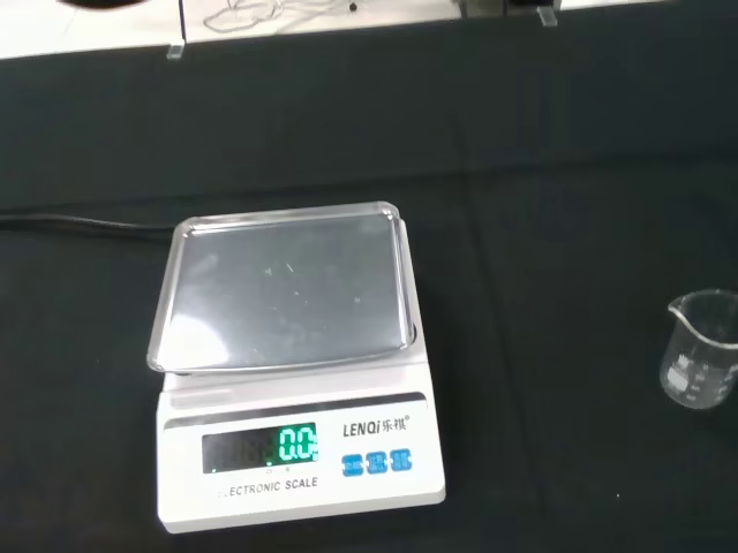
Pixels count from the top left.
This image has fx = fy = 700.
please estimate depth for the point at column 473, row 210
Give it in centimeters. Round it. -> I'd estimate 68 centimeters.
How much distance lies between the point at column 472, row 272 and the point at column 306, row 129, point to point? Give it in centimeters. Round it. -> Roughly 29 centimeters in a straight line.
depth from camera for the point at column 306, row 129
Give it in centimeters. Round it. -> About 79 centimeters from the camera.
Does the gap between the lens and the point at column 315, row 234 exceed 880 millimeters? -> nope
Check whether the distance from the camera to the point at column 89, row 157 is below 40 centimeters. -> nope
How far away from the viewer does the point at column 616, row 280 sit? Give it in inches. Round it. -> Roughly 24 inches from the viewpoint.
